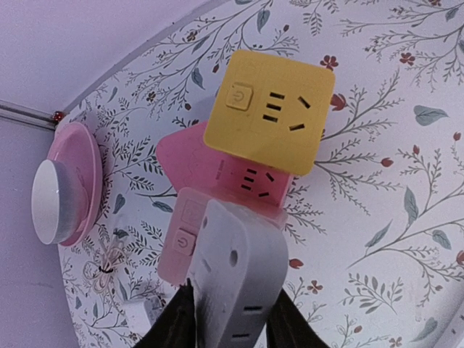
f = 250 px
[request] Which vertical line of a 3x3 composition grid lies closer to the white bowl at (60,199): right or left?
[reply] Left.
[request] A robot ignoring depth compares the image sizes of the white plug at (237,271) and the yellow cube at (268,117). Would it underestimate or overestimate the true size of the yellow cube at (268,117) relative to the white plug?
[reply] Underestimate.
[request] With the camera looking straight north, which compass direction, west or east, leads from the pink socket block at (192,164) toward the yellow cube at (268,117)?
[reply] East.
[request] Treated as a south-up map, would the pink socket block at (192,164) lie to the south of the white plug?
[reply] Yes.
[request] If the two vertical halves of the frame changed places, would the white bowl at (60,199) be found to the right of the centre line?
[reply] Yes.
[request] If someone viewed this photo upside down, would the yellow cube at (268,117) look lower than the white plug to them?
[reply] Yes.
